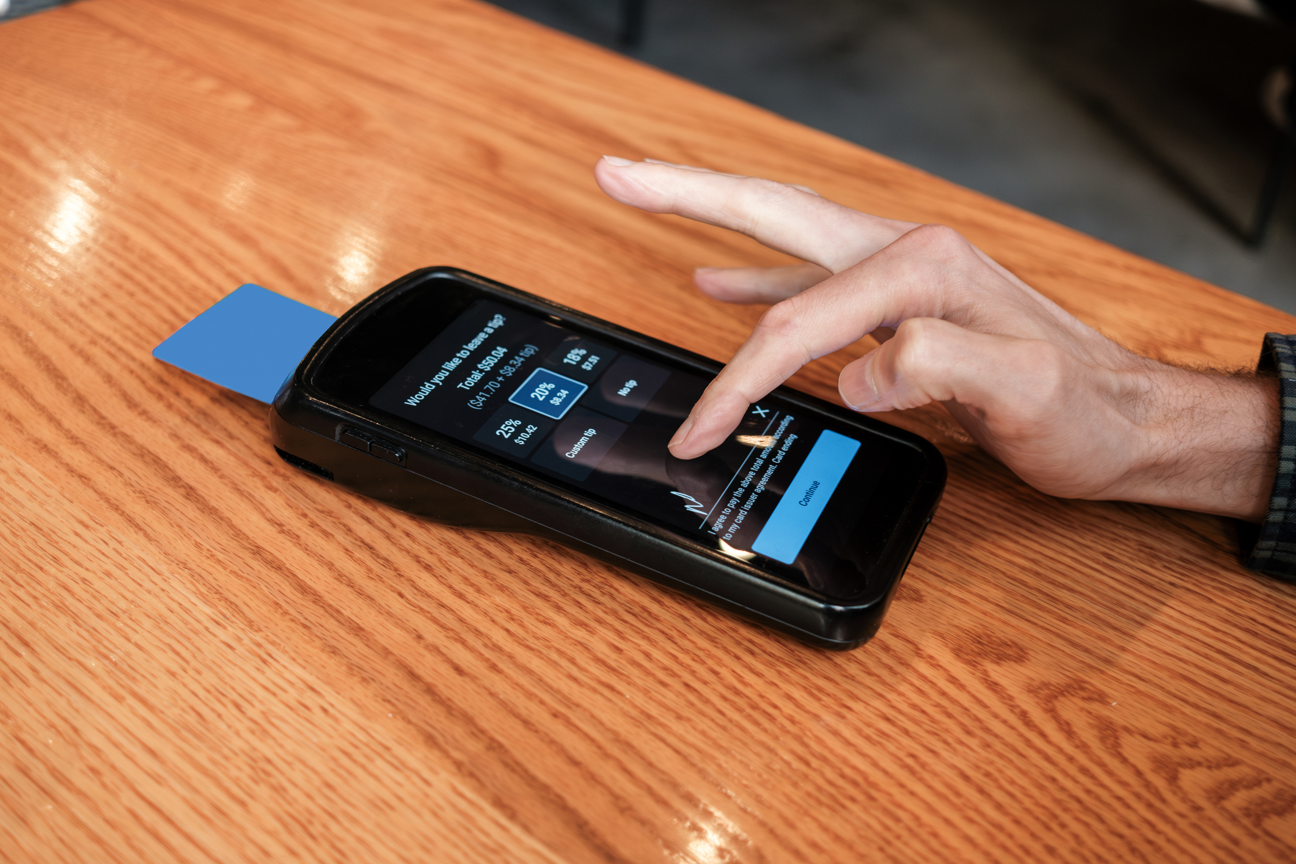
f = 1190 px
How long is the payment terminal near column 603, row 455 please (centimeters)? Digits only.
15.7
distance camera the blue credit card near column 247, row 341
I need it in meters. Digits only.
0.326
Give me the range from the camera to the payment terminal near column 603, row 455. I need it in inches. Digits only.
11.6
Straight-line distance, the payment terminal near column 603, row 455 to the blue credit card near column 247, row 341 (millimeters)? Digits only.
108
